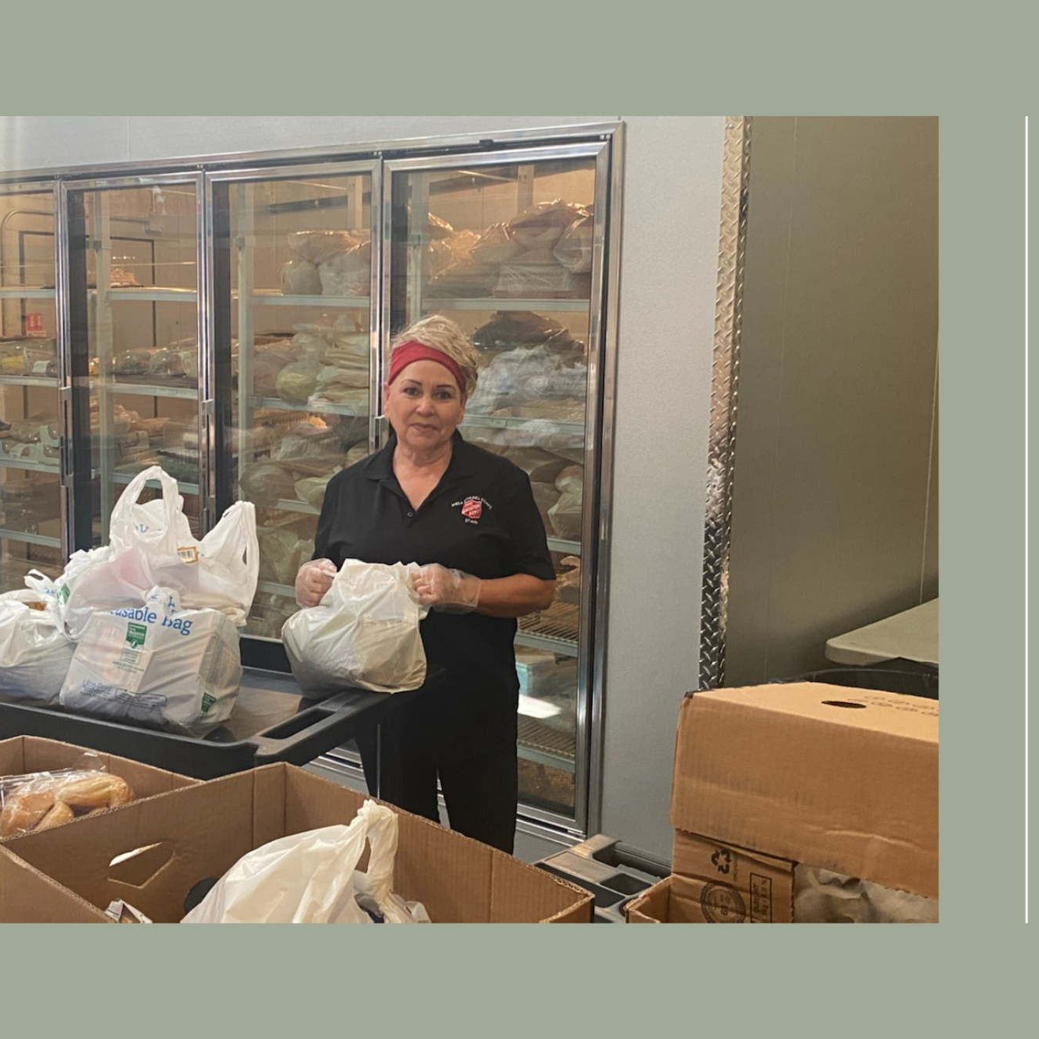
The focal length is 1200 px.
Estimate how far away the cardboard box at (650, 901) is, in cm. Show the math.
Opposite edges: (623, 907), (670, 907)
Real size ≈ 6.4 cm
Size in the image = 670 - 623 = 47 px
Depth = focal length * real size / size in the image = 1200 * 6.4 / 47 = 163.4 cm
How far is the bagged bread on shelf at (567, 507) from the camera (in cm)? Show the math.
Opposite edges: (567, 465), (567, 539)
Real size ≈ 14.6 cm
Size in the image = 539 - 465 = 74 px
Depth = focal length * real size / size in the image = 1200 * 14.6 / 74 = 236.8 cm
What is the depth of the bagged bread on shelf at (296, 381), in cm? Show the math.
Opposite edges: (275, 381), (317, 381)
Real size ≈ 10.4 cm
Size in the image = 317 - 275 = 42 px
Depth = focal length * real size / size in the image = 1200 * 10.4 / 42 = 297.1 cm
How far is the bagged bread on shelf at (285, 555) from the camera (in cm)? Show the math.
Opposite edges: (285, 528), (285, 584)
Real size ≈ 10.7 cm
Size in the image = 584 - 528 = 56 px
Depth = focal length * real size / size in the image = 1200 * 10.7 / 56 = 229.3 cm
